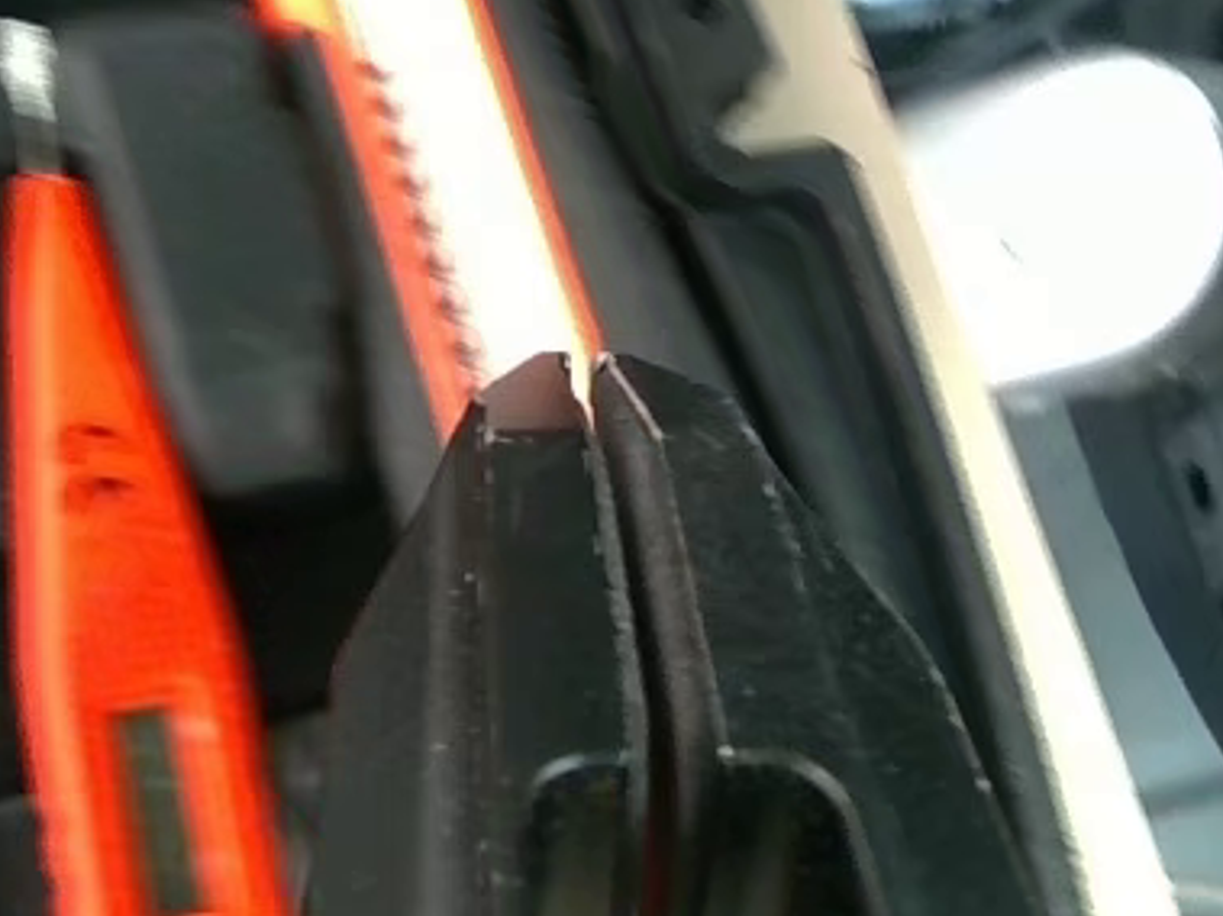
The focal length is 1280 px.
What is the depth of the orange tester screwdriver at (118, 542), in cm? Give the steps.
Real size ≈ 1.7 cm
Endpoints: (10, 562), (204, 528)
Size in the image = sqrt((204 - 10)^2 + (562 - 528)^2) = 197 px
Depth = focal length * real size / size in the image = 1280 * 1.7 / 197 = 11.0 cm
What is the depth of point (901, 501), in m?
0.124
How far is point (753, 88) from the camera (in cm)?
13.7
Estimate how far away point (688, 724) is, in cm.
6.1
